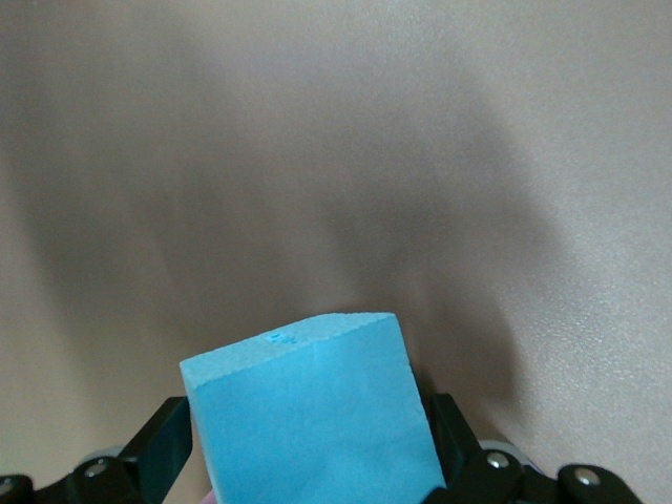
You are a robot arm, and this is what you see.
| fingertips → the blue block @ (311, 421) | 5.2 centimeters |
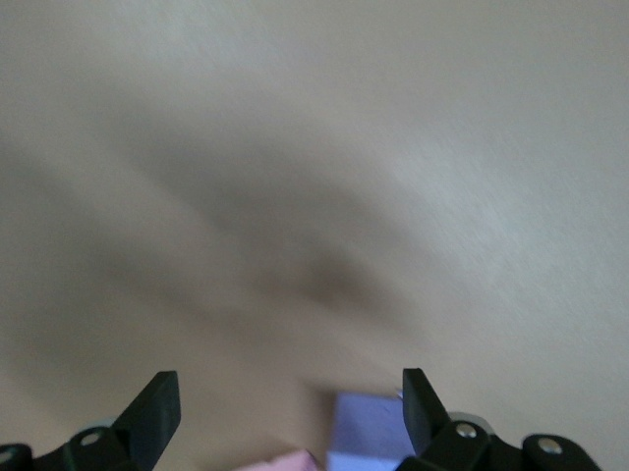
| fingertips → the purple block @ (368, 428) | 7.2 centimeters |
